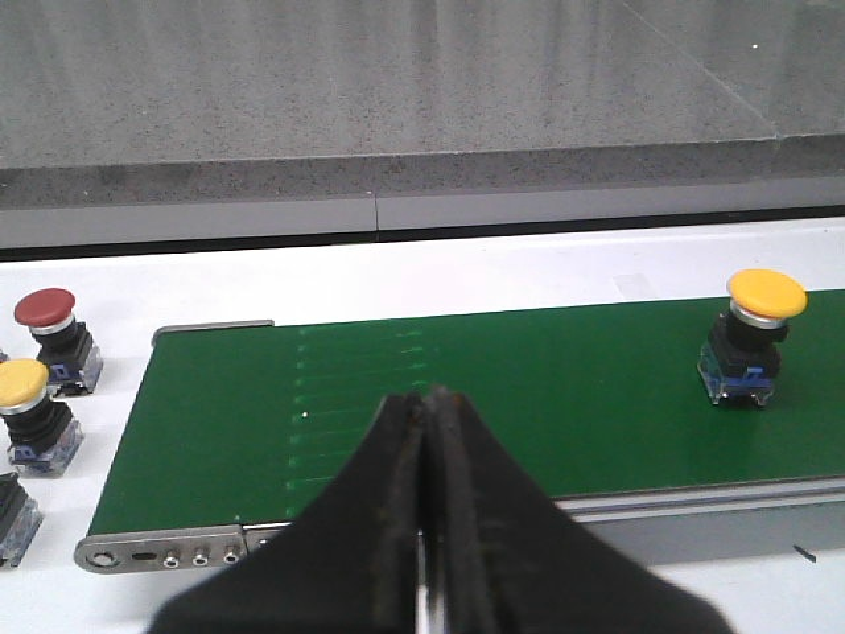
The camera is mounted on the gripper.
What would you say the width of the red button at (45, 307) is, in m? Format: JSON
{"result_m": 0.036}
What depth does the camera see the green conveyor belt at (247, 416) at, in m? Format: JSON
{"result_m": 0.377}
